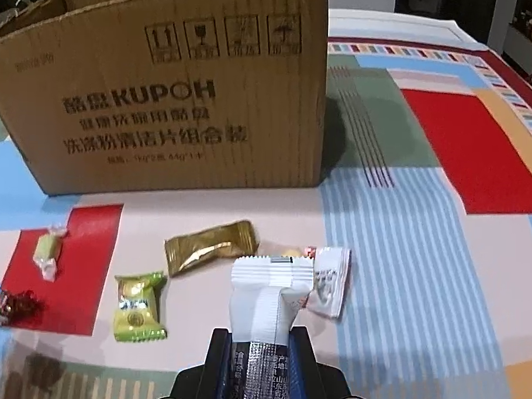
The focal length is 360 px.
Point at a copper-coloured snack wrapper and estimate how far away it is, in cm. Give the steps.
Pixel: (231, 240)
Opposite edges: (167, 258), (254, 234)
Size in pixels = sqrt((254 - 167)**2 + (258 - 234)**2) = 90 px
Physical size ~ 5.8 cm
Distance from the camera = focal length * physical size / size in pixels = 360 * 5.8 / 90 = 23.2 cm
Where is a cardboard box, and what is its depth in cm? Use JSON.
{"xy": [170, 71], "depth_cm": 18.2}
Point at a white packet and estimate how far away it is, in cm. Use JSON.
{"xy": [270, 288], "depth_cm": 12.3}
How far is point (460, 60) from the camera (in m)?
0.40
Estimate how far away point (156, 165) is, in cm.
24.5
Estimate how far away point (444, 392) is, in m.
0.16
